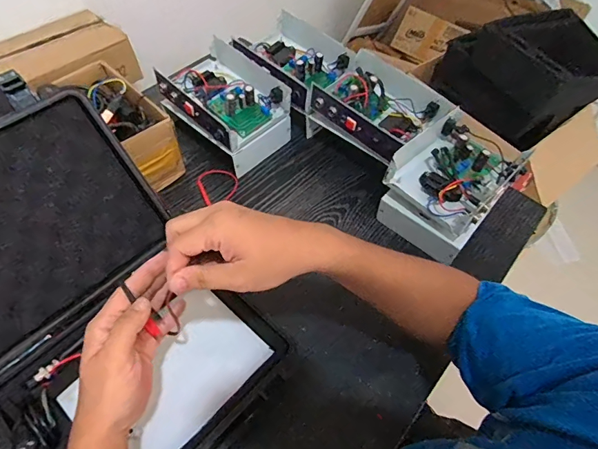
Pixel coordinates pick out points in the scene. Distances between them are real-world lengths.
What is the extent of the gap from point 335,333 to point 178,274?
0.307m

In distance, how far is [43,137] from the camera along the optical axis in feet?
1.536

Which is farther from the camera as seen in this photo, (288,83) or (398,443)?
(288,83)

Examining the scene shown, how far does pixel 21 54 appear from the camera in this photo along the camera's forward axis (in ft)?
2.968

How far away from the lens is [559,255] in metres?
1.626

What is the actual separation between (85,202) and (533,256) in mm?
1693

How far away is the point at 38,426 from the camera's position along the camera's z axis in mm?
414

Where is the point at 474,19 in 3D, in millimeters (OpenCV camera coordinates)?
(788, -915, 1811)

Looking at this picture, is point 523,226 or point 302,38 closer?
point 523,226

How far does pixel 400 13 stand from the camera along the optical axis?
68.91 inches

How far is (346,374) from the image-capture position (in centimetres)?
56.7

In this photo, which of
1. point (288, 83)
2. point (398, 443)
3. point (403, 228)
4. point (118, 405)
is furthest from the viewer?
point (288, 83)

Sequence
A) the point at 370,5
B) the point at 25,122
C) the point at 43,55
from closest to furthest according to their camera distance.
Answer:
1. the point at 25,122
2. the point at 43,55
3. the point at 370,5

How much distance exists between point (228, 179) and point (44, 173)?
314mm

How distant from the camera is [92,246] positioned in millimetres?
507

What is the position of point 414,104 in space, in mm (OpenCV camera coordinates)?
(211, -218, 738)

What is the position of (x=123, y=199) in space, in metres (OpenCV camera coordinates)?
(-0.224, -0.032, 0.519)

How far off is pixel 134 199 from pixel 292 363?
30.2 centimetres

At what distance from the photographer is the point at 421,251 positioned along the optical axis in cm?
67.2

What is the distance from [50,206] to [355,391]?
455 millimetres

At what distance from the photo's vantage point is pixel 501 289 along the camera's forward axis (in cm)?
44.6

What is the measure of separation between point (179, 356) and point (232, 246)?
0.716ft
